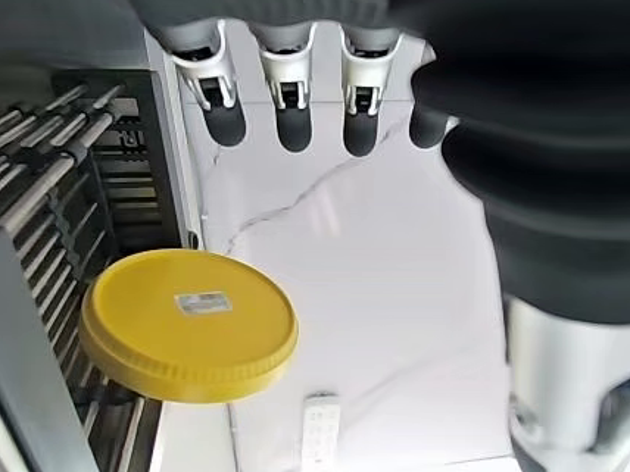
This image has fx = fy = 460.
deeper object, the spot at pixel <359, 225> vs the spot at pixel <401, 63>:
the spot at pixel <359, 225>
deeper object, the spot at pixel <102, 119> vs the spot at pixel <271, 146>:
the spot at pixel <271, 146>
deeper object, the spot at pixel <415, 424> vs the spot at pixel <15, 174>:
the spot at pixel <415, 424>
sensor-to-spot at pixel <321, 169> distance:
68.4 cm
est. distance the spot at pixel <102, 119> to the spot at pixel <271, 146>:
33.8 cm
point-to-point distance the spot at pixel <321, 169>–the spot at pixel <15, 174>:
46.6 cm
the spot at pixel <415, 424> ↔ the spot at pixel <401, 63> distance:
78.2 cm
